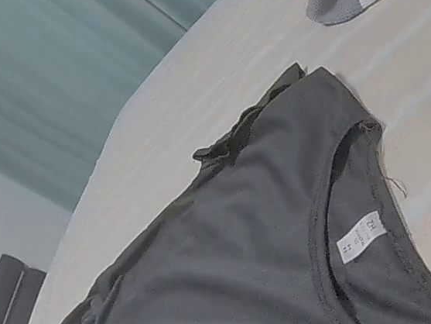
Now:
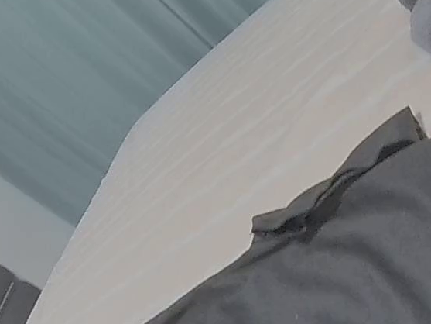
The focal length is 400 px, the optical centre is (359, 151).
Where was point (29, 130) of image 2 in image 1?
[25, 126]
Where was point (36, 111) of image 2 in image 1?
[30, 107]
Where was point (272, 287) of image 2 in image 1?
[211, 195]
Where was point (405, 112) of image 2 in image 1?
[295, 66]
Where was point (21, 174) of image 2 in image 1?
[21, 169]
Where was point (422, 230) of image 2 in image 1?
[288, 140]
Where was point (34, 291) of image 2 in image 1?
[41, 275]
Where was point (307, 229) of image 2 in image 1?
[230, 154]
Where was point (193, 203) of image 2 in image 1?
[167, 158]
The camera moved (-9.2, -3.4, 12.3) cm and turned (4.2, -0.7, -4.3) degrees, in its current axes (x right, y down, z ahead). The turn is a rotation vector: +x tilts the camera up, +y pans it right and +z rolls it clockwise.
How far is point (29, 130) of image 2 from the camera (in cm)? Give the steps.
Same point in image 1: (25, 126)
Lens distortion: too large to triangulate
Depth ≈ 176.0 cm
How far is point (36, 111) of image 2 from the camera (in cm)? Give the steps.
Same point in image 1: (30, 107)
Lens distortion: too large to triangulate
Depth ≈ 169.2 cm
